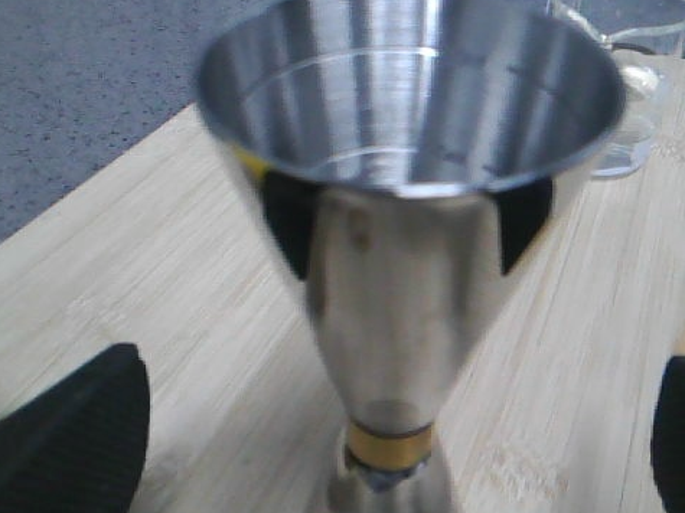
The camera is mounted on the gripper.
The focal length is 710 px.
Question: How far are the fingers' ends from the jigger at pixel (x=410, y=128)? Roughly is fine.
Answer: 2 inches

